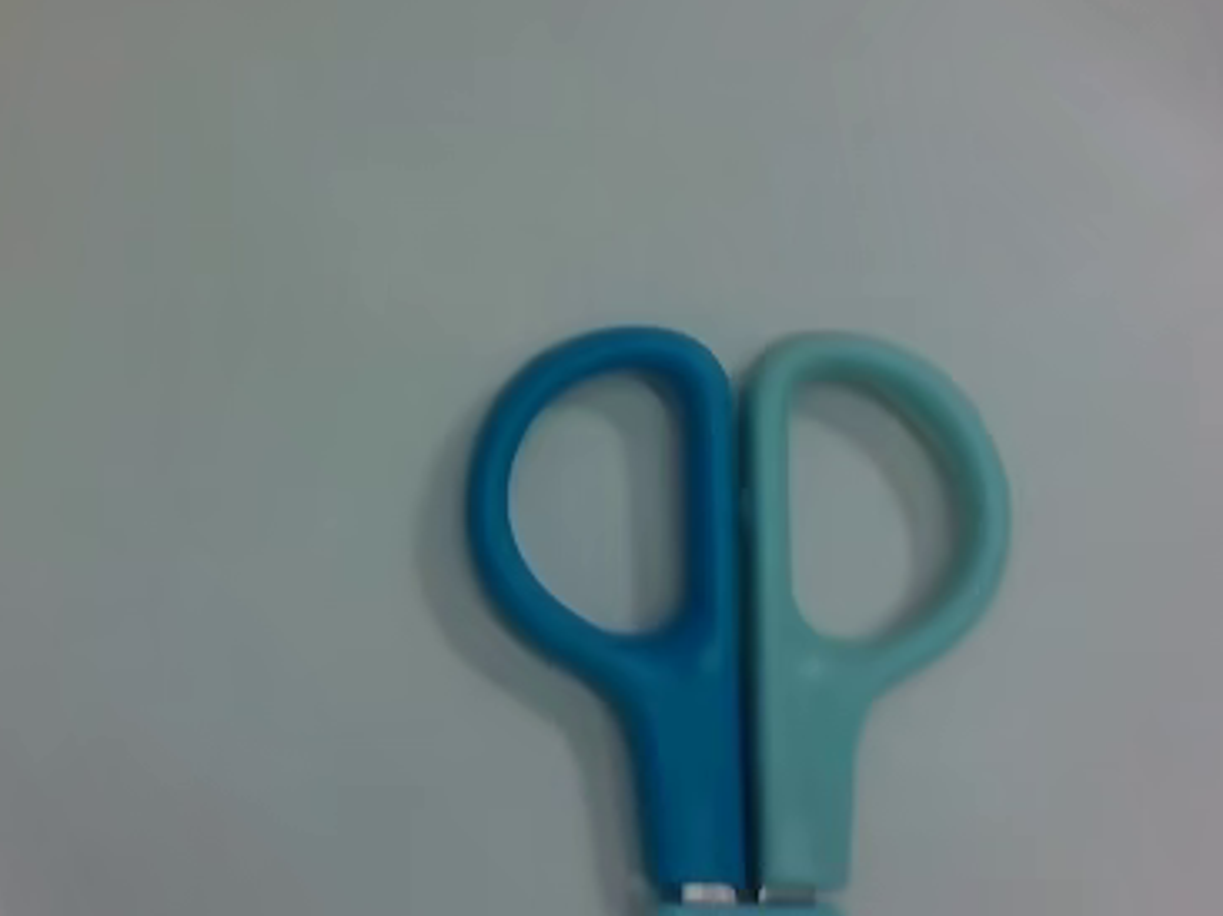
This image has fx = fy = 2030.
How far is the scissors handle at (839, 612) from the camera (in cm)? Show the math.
True size: about 2.3 cm
Opposite edges: (752, 614), (983, 610)
Size in the image = sqrt((983 - 752)^2 + (614 - 610)^2) = 231 px
Distance from the camera = focal length * true size / size in the image = 2030 * 2.3 / 231 = 20.2 cm
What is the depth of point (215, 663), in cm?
20.3
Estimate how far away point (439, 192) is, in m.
0.212
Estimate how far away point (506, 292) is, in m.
0.210
